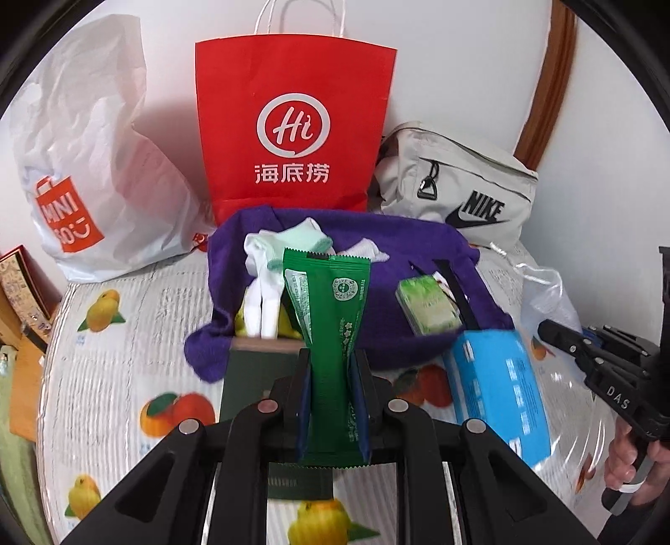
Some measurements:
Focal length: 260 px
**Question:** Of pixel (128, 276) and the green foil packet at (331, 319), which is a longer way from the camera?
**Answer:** pixel (128, 276)

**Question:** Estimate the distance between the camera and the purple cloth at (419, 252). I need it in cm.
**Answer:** 37.2

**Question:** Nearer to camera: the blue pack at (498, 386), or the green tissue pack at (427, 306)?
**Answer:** blue pack

